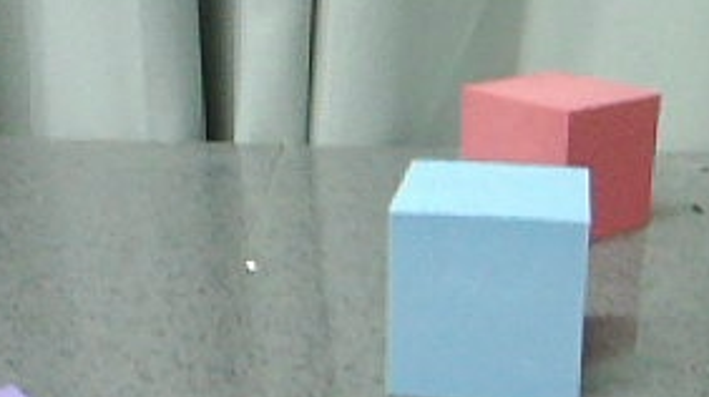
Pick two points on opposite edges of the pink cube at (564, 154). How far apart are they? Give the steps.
Real span ≈ 8.2 cm
Edge pixels: (464, 146), (652, 161)
Span in the image = sqrt((652 - 464)^2 + (161 - 146)^2) = 189 px
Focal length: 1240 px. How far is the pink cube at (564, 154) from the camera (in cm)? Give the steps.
Distance = focal length * real span / span in the image = 1240 * 8.2 / 189 = 53.8 cm
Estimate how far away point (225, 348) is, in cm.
42.2
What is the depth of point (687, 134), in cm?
69.2
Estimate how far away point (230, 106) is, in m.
0.694
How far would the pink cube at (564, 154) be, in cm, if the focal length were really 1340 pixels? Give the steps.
Distance = focal length * real span / span in the image = 1340 * 8.2 / 189 = 58.1 cm
